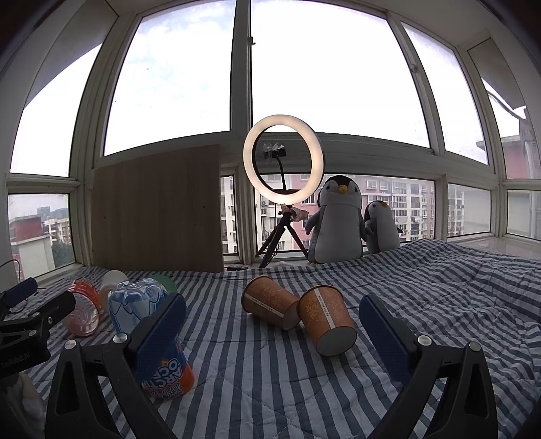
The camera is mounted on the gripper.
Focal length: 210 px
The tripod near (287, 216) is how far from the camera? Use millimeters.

Around 607 mm.

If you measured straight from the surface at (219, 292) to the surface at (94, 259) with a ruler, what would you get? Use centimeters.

I get 57.9 cm.

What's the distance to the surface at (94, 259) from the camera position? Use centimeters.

58.3 cm or so.

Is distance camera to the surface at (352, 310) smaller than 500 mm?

yep

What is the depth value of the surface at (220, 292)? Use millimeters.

Close to 439 mm.

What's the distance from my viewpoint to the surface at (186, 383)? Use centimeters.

I'd say 16.4 cm.

